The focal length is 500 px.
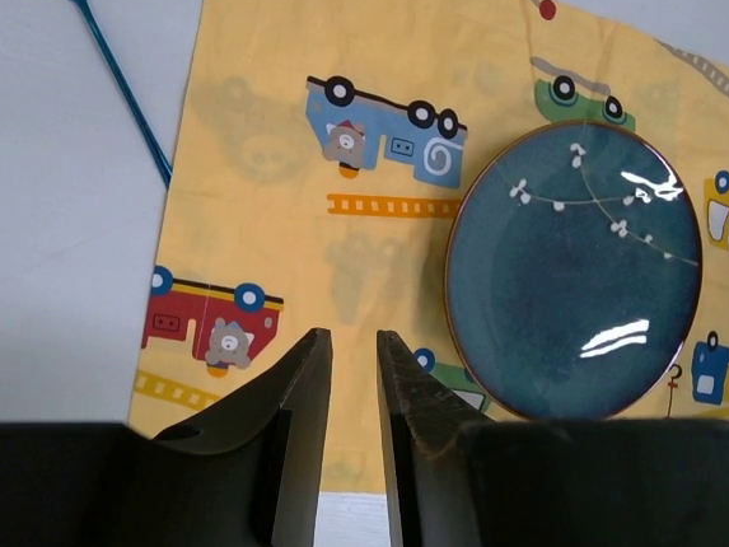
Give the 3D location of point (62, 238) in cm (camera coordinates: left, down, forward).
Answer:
(16.9, -2.0, 28.0)

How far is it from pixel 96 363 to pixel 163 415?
0.163 feet

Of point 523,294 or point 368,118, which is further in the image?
point 523,294

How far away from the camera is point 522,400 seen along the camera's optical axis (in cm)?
34.3

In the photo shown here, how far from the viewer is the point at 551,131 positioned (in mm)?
330

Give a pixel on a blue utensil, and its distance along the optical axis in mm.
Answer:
(113,61), 280 mm

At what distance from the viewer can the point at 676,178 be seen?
0.360 metres

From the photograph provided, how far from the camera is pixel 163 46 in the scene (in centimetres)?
28.8

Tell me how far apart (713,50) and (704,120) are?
0.057 m

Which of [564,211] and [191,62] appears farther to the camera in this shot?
[564,211]

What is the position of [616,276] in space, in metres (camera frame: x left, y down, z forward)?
(-0.191, 0.002, 0.374)

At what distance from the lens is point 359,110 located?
320 millimetres

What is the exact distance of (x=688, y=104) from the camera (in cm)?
39.2

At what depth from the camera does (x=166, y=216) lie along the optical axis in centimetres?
29.3

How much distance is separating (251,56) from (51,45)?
0.106m

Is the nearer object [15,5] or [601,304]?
[15,5]

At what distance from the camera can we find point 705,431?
3.3 centimetres

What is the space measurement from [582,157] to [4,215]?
14.17 inches
